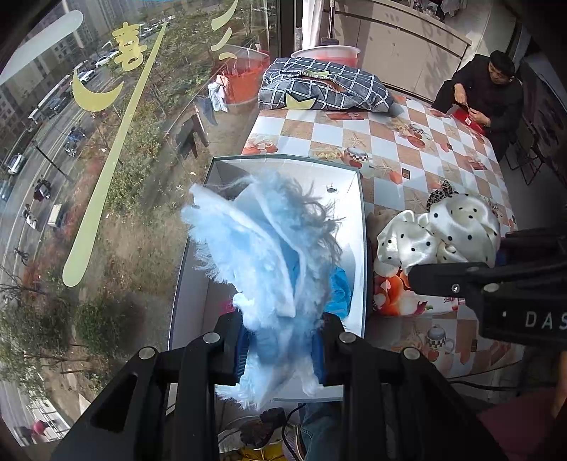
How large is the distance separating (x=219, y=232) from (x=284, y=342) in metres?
0.05

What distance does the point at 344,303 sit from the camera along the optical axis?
0.24 m

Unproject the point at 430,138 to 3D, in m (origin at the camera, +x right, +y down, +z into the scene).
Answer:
(0.406, -0.277, 0.427)

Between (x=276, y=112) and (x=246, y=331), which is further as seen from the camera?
(x=276, y=112)

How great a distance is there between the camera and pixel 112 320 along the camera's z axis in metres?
1.10

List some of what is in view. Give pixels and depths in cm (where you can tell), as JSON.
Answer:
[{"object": "plaid cushion", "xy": [323, 85], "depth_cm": 39.0}, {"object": "seated person", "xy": [489, 89]}, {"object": "open white box", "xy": [284, 165], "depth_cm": 29.0}]

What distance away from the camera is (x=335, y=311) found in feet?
0.80

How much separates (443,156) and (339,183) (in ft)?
1.21

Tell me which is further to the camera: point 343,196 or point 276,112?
point 276,112

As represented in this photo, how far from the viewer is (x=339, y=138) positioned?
1.360 ft

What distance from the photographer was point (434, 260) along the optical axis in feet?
0.33

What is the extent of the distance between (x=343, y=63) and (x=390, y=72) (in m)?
0.85

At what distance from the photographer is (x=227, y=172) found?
1.004 feet

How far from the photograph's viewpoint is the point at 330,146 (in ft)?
1.33

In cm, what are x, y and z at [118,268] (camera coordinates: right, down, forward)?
(-112.8, 18.9, 122.7)

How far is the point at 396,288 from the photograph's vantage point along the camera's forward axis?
0.24m

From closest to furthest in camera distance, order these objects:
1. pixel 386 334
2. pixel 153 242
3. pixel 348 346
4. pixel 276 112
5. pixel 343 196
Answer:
1. pixel 348 346
2. pixel 386 334
3. pixel 343 196
4. pixel 276 112
5. pixel 153 242

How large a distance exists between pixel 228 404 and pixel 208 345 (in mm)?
887
